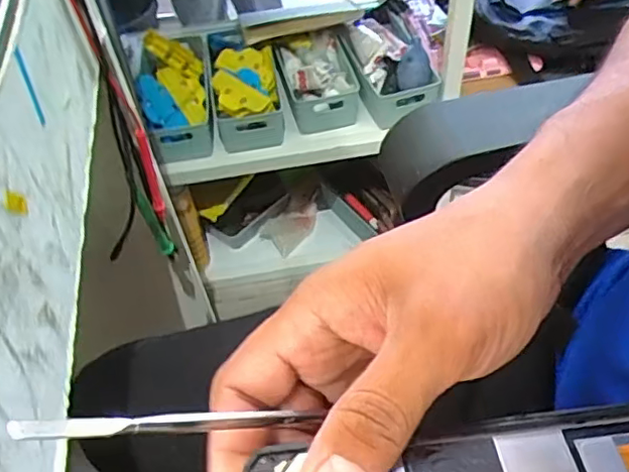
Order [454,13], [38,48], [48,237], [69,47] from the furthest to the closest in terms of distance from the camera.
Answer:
[454,13], [69,47], [38,48], [48,237]

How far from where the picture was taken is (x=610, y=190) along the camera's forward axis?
0.24 m

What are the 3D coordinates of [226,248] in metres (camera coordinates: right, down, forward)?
(-0.170, 0.024, 1.163)

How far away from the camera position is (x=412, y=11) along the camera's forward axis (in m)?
1.05

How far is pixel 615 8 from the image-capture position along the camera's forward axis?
0.97 m

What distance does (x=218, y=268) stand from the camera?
1.15 m

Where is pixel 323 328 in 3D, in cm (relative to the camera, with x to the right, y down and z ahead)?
(0.3, 3.1, 20.3)

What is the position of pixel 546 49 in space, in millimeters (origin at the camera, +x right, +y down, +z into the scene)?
(369, -296, 961)

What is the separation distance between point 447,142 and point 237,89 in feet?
1.79

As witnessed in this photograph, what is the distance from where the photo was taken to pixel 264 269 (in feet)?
3.77

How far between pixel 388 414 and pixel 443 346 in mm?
25

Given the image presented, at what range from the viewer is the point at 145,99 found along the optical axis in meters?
0.87

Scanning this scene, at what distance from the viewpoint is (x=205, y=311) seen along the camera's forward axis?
0.85 metres

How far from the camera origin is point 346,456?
0.570 ft

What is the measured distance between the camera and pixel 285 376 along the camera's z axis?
20.7cm

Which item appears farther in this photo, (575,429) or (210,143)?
(210,143)

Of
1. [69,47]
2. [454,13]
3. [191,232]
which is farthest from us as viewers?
[191,232]

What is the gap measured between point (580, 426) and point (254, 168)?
30.13 inches

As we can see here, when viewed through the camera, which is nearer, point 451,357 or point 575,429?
point 451,357

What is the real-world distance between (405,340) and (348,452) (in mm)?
36

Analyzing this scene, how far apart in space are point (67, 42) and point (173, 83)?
50.3 centimetres
